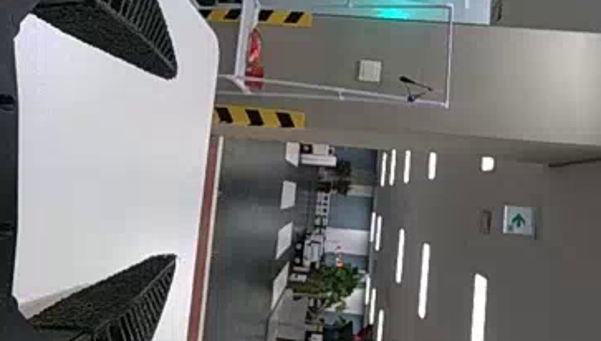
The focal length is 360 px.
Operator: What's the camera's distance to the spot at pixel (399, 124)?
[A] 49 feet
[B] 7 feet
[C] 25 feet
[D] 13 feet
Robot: [B] 7 feet
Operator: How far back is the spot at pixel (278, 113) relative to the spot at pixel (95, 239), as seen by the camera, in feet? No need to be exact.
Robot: 6 feet
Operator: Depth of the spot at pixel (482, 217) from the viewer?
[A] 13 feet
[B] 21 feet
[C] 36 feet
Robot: [A] 13 feet
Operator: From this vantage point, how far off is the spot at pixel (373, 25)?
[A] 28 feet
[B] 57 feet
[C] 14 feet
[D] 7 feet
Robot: [D] 7 feet
